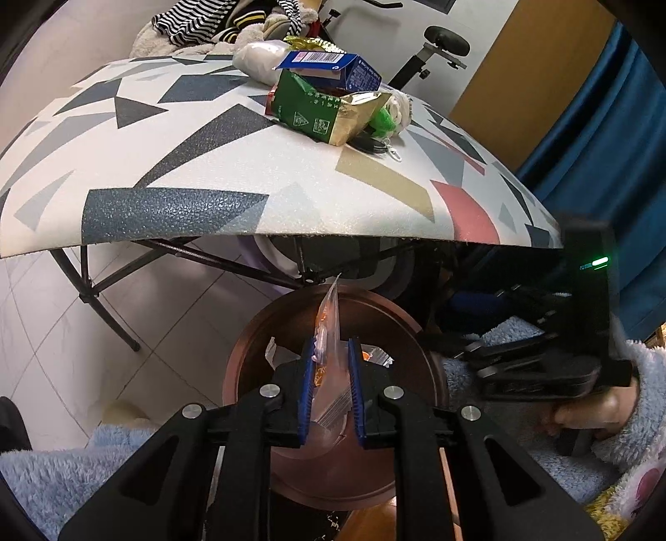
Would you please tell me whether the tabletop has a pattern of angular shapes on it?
Yes, it does.

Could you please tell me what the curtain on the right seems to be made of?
Fabric

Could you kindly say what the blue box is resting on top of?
The green box

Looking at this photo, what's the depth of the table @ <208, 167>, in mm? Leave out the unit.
138

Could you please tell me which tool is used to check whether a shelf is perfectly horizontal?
A spirit level

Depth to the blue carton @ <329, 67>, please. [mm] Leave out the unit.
172

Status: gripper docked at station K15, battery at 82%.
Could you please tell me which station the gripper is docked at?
K15

